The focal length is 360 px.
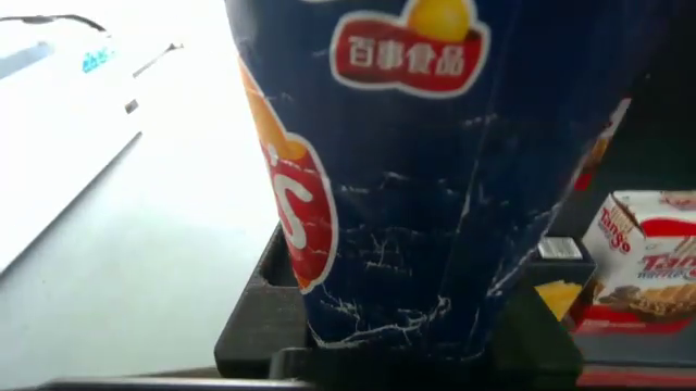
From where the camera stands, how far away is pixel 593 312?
322 millimetres

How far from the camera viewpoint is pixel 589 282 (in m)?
0.305

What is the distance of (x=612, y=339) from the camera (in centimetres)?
34.7

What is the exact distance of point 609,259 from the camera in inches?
11.59

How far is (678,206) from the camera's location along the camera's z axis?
10.82 inches
